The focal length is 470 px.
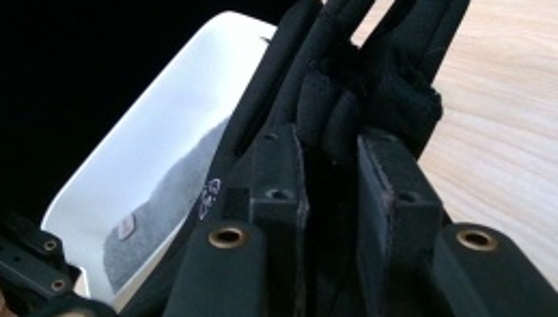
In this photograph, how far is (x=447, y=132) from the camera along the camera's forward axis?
329 mm

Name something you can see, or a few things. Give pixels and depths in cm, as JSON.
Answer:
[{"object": "bin", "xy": [166, 149], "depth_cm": 48.5}]

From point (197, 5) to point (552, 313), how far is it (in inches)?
42.63

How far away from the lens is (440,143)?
1.077 feet

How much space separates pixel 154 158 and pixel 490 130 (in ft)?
1.04

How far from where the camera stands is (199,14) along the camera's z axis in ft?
3.48

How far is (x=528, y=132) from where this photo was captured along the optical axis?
0.29m

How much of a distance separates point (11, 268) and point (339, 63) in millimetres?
174

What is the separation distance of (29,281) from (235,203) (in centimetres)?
16.3

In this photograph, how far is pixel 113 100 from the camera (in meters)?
1.06

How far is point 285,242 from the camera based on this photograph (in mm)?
75

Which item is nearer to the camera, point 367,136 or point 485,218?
point 367,136

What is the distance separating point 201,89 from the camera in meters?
0.48

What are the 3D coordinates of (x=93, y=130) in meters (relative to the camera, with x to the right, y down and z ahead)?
(-0.427, -0.066, 1.075)

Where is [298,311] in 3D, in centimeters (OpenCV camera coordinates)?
(0.3, 2.5, 7.9)

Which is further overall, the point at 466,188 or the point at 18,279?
the point at 466,188

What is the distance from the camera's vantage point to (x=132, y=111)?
0.46 m

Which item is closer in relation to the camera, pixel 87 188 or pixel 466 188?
pixel 466 188
